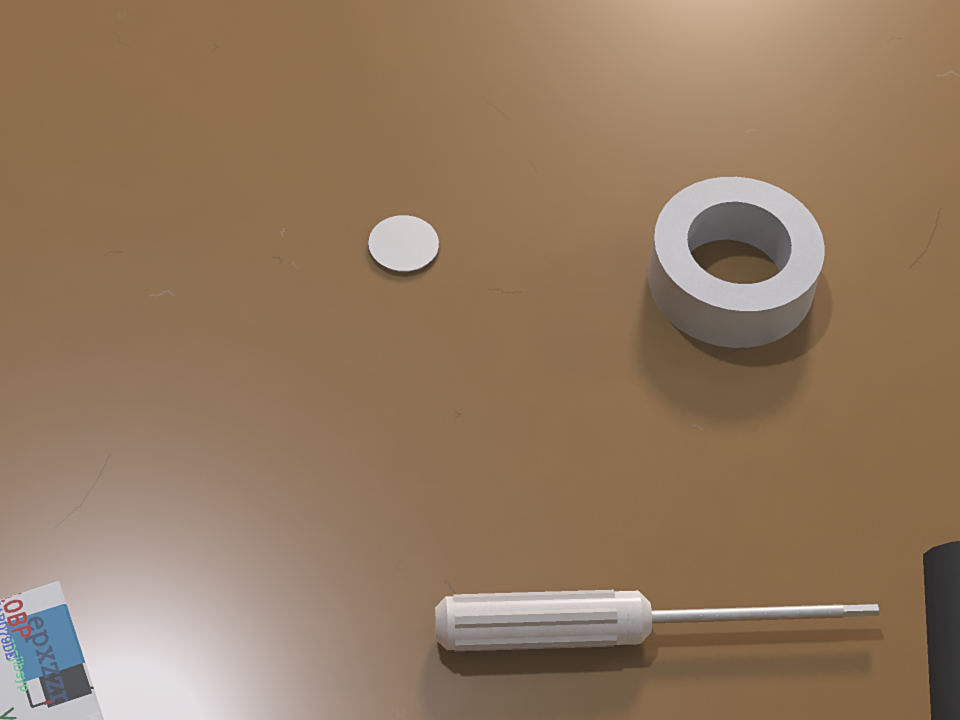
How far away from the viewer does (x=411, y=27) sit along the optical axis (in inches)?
27.80

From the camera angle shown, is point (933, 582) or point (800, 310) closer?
point (933, 582)

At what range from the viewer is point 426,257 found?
647 millimetres

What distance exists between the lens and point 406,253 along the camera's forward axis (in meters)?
0.65

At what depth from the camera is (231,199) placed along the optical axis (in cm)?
66.0

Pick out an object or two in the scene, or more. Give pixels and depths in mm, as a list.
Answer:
- coin (403, 244): 650 mm
- screwdriver (586, 618): 563 mm

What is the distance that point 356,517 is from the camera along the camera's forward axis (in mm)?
595

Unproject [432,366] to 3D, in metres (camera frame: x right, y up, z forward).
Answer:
(-0.014, -0.002, 0.626)

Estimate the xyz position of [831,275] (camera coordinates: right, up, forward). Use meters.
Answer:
(0.110, 0.027, 0.652)

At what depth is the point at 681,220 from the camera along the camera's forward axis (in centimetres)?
63.8

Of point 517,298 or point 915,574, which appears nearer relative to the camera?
point 915,574

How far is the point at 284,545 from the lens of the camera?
58.9cm

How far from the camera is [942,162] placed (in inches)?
26.80

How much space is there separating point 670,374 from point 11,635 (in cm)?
21.1

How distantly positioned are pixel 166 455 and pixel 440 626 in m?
0.10

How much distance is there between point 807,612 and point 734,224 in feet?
0.45

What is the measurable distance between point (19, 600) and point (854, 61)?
0.34 meters

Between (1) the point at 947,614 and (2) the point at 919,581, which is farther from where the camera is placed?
(2) the point at 919,581
